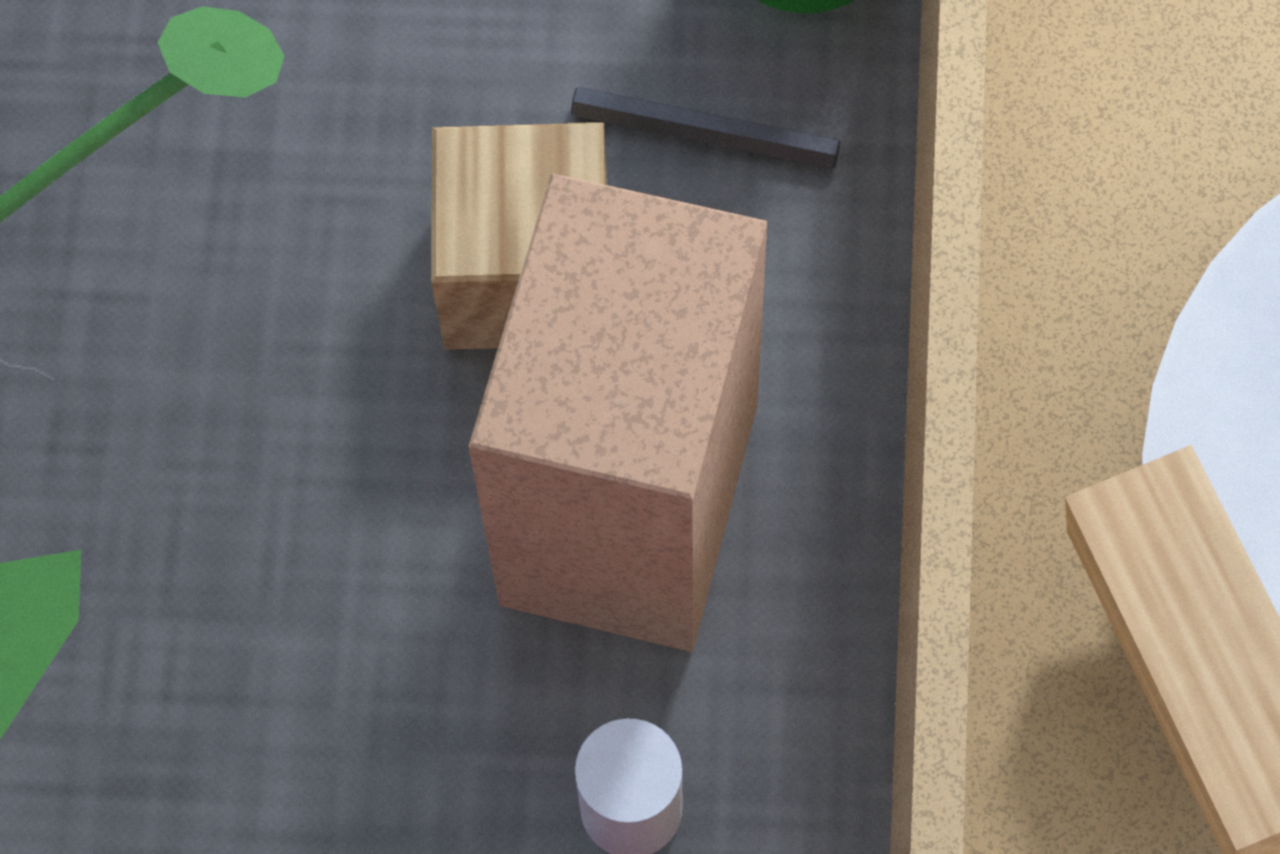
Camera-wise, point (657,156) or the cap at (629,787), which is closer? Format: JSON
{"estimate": "cap at (629,787)"}
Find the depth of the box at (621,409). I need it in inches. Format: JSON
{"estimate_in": 22.7}
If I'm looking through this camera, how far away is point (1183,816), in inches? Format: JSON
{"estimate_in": 25.3}
